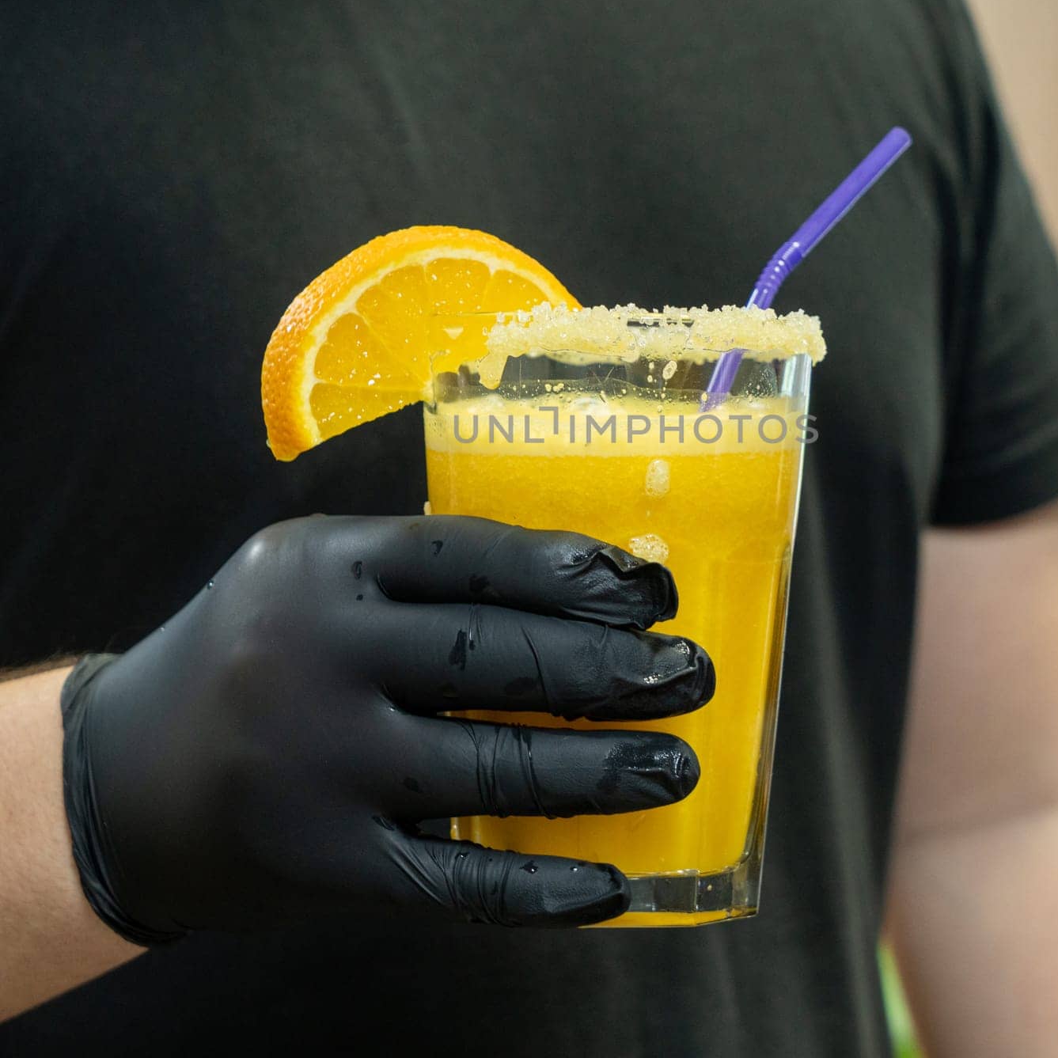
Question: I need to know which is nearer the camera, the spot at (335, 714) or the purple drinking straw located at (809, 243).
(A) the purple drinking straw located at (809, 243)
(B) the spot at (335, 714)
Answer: B

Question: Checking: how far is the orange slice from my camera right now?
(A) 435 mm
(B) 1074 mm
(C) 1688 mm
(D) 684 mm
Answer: A

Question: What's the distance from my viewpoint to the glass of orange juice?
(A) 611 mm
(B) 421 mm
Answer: B

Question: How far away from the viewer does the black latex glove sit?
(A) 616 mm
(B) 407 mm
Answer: B

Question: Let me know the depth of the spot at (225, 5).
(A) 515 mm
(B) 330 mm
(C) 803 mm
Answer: A

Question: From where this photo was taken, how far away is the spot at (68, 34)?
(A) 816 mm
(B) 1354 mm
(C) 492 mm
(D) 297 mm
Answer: C

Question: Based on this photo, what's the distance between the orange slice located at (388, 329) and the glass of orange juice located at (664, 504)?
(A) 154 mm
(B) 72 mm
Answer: B

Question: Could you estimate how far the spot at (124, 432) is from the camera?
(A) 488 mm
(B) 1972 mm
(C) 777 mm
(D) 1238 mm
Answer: A

